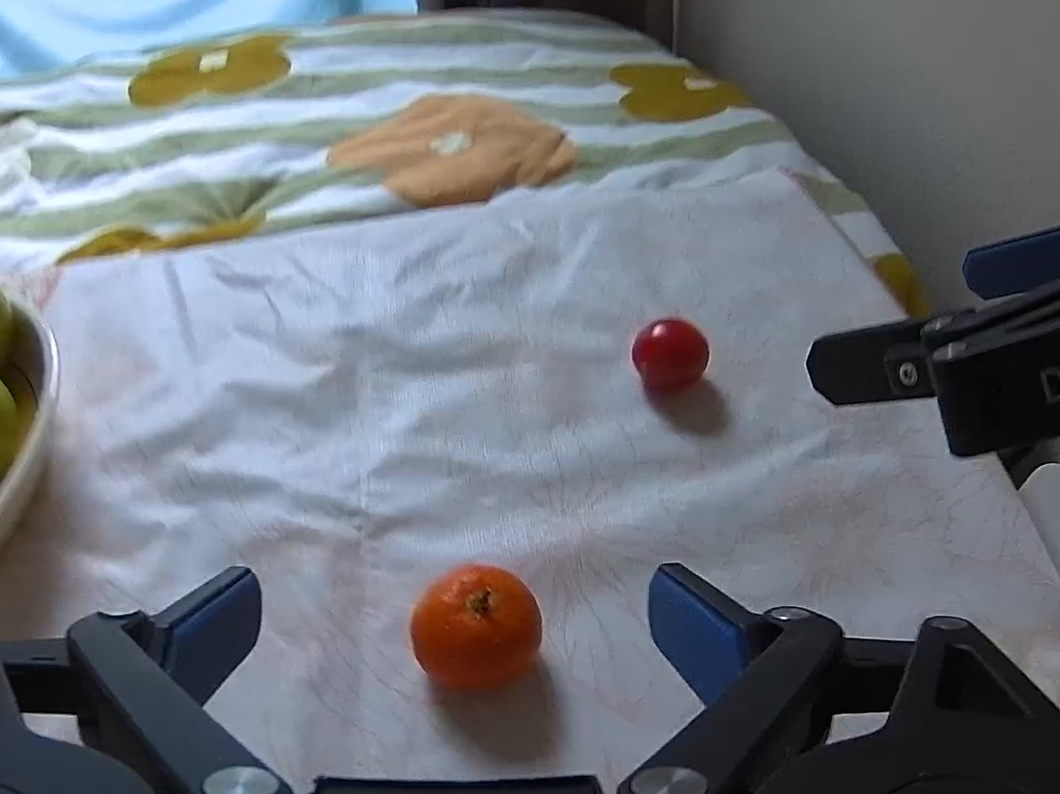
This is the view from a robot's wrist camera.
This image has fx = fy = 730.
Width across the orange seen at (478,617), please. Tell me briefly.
About 1.5 inches.

